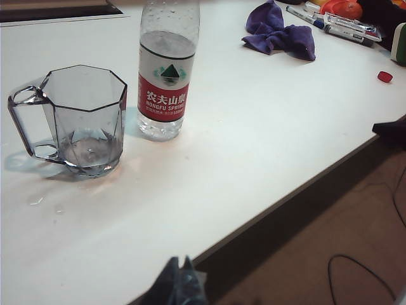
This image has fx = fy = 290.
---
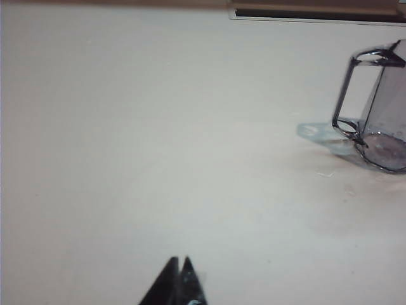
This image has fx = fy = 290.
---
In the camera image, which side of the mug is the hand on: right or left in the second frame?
Left.

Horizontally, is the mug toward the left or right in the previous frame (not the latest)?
Left.

